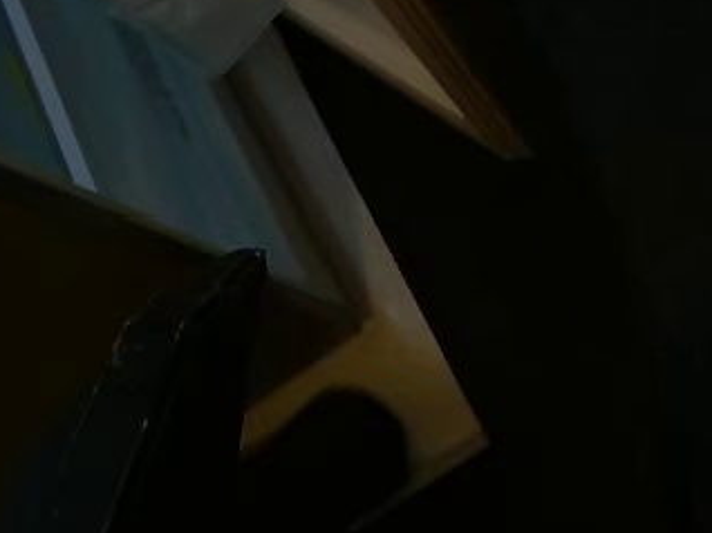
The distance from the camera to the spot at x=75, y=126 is 51.2 cm.
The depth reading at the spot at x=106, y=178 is 50.4 cm.
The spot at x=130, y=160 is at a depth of 53.9 cm.
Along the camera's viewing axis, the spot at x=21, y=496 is 7.6 cm out.
